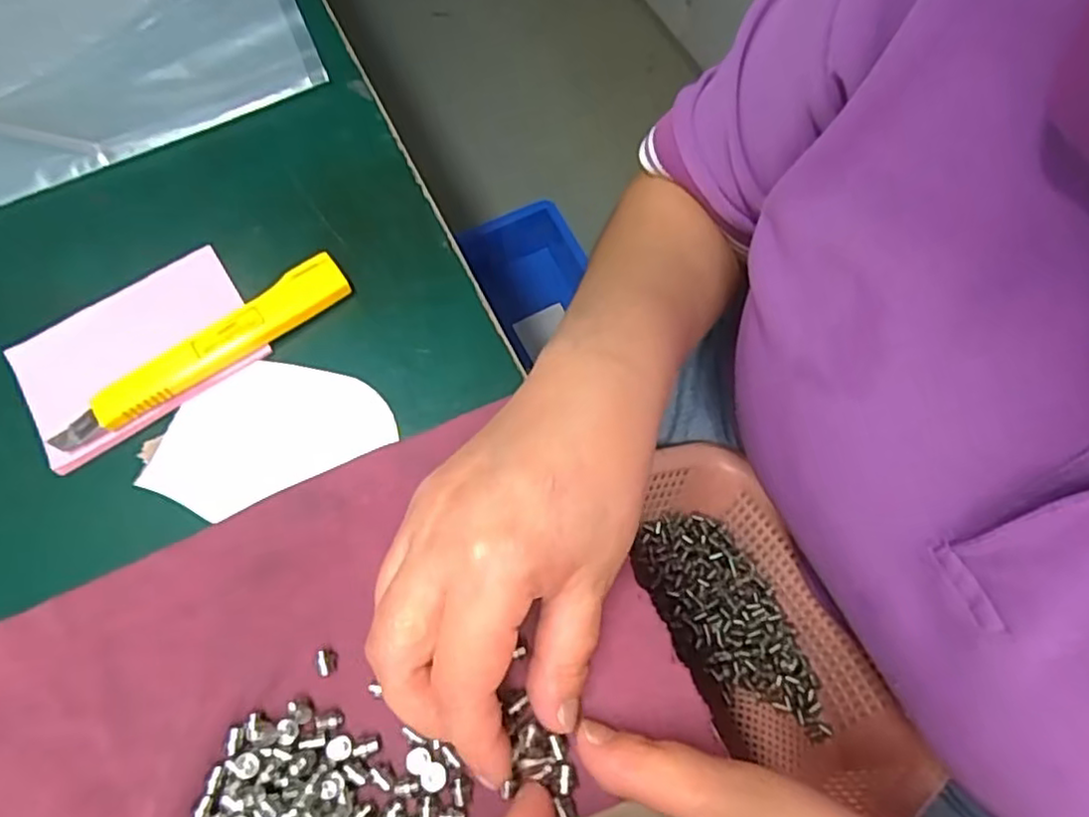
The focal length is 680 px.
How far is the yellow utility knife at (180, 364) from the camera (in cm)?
28.5
